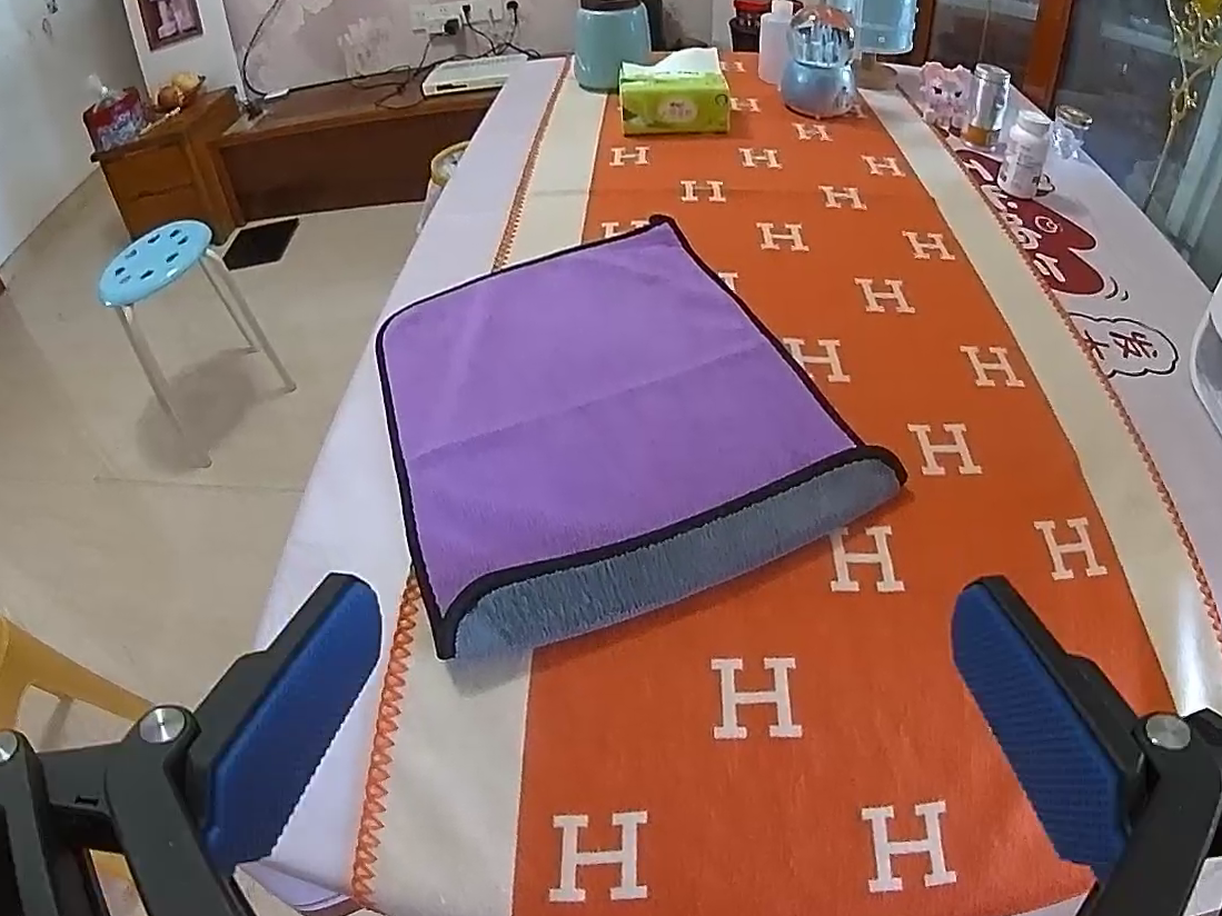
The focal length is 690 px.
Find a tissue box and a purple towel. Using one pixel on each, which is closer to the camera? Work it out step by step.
Tissue box: pixel (672, 99), depth ≈ 78.1 cm
Purple towel: pixel (597, 402), depth ≈ 47.9 cm
Depths: 47.9 < 78.1
Closer to the camera: purple towel
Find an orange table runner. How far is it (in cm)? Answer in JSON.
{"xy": [808, 703], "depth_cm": 32.6}
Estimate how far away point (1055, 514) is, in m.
0.405
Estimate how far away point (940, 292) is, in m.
0.579
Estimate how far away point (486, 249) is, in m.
0.633
